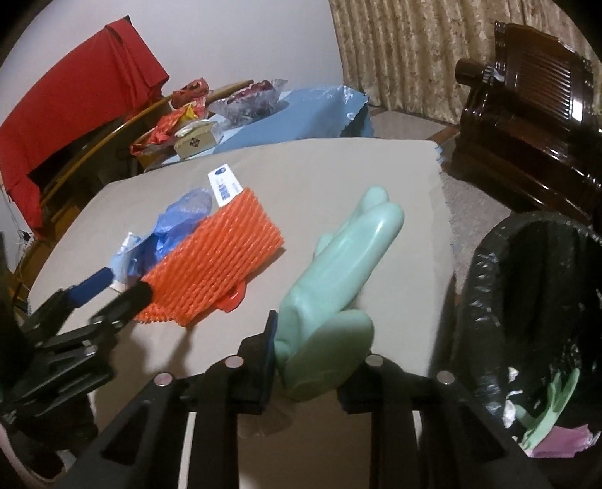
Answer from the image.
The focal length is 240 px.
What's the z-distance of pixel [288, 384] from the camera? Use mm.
79 millimetres
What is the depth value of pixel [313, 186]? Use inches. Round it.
12 inches
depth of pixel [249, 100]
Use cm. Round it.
57 centimetres
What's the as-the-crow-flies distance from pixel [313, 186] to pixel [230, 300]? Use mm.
182 millimetres
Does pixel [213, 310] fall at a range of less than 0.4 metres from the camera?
yes
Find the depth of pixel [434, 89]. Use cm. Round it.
139 centimetres
